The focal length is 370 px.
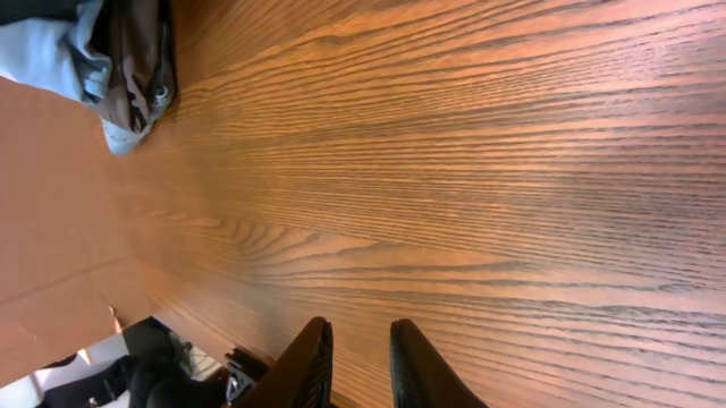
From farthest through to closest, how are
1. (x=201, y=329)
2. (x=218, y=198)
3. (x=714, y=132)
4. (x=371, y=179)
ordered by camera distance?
(x=201, y=329) → (x=218, y=198) → (x=371, y=179) → (x=714, y=132)

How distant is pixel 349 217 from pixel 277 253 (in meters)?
0.13

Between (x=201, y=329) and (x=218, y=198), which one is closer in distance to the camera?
(x=218, y=198)

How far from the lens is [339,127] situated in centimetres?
28.4

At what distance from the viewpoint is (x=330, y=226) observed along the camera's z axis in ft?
1.06

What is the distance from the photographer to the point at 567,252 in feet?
0.65

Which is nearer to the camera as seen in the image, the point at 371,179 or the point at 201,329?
the point at 371,179

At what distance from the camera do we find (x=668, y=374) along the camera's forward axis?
181 millimetres

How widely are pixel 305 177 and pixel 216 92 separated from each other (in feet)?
0.51

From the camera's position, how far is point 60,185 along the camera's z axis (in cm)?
70.1

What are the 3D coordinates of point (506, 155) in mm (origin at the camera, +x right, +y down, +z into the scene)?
(82, -26, 205)

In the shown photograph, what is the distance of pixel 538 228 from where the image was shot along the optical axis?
204 mm

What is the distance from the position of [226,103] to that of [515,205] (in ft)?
0.99

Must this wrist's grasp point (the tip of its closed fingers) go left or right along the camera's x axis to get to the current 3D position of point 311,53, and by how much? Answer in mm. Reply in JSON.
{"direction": "left", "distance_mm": 37}

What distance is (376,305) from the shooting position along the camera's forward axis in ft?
1.02

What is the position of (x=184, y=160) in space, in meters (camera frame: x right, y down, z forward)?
(-0.232, -0.056, 0.486)

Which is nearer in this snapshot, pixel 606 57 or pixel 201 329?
pixel 606 57

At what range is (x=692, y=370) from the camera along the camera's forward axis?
17.4 cm

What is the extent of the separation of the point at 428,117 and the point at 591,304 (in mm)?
140

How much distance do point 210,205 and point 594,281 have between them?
42.2 centimetres

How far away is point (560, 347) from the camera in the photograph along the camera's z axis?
8.42 inches

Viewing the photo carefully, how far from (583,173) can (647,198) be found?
0.03 m

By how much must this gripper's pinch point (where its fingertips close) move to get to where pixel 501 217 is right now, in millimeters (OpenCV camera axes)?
(84, -26, 122)

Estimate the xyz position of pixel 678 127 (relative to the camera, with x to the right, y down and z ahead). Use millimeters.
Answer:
(135, -32, 154)

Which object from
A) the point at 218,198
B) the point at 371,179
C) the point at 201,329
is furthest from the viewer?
the point at 201,329

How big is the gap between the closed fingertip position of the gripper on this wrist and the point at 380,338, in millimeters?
240

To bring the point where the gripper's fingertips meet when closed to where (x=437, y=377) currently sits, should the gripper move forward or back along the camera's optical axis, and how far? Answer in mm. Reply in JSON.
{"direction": "back", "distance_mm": 33}
